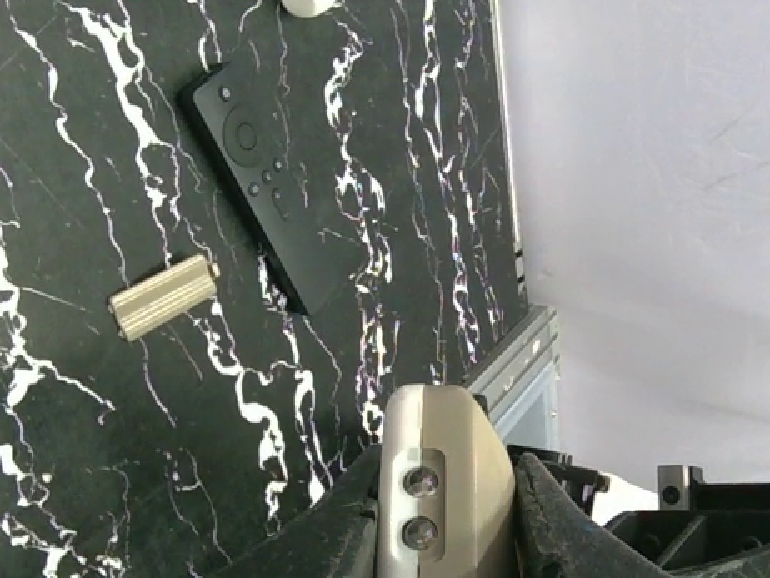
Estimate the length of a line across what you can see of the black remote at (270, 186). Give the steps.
Physical size ≈ 15.1 cm
Opposite edges: (211, 74), (328, 297)
Size in the image = √((328 - 211)² + (297 - 74)²) = 252 px
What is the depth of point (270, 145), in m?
0.41
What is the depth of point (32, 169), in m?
0.30
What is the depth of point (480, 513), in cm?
10.8
